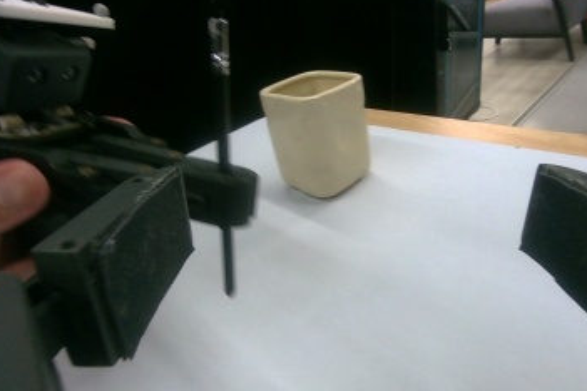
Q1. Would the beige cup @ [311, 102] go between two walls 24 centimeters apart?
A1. Yes

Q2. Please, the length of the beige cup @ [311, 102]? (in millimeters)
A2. 136 millimeters

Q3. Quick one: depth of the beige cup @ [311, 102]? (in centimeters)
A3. 31 centimeters

